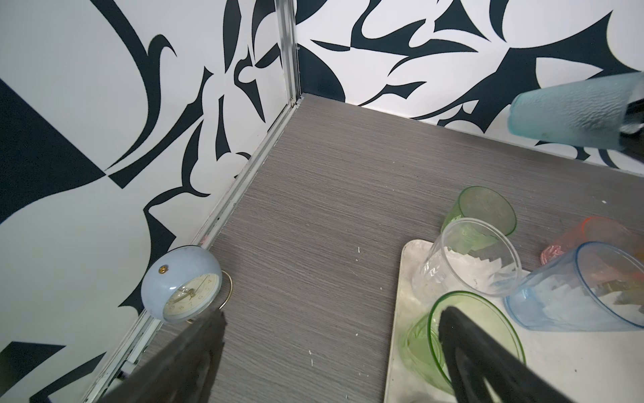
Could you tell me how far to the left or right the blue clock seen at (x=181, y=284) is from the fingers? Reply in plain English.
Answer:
The sideways correction needed to align the end effector with the blue clock seen at (x=181, y=284) is 174 millimetres to the left.
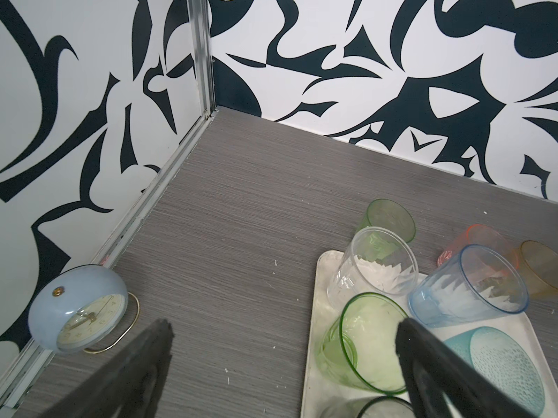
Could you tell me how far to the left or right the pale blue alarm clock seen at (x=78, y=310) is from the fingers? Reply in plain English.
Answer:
The sideways correction needed to align the end effector with the pale blue alarm clock seen at (x=78, y=310) is 215 millimetres to the left.
